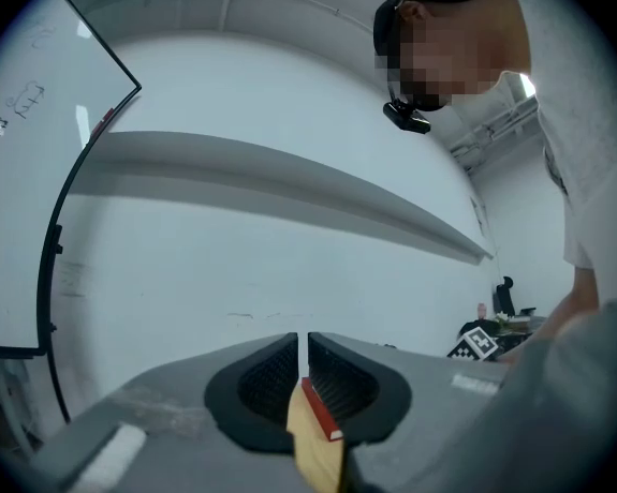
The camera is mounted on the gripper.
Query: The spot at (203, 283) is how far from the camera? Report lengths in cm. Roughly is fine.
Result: Roughly 42 centimetres
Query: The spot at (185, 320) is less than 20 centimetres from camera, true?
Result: No
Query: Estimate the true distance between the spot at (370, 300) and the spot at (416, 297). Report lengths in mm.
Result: Roughly 375 millimetres
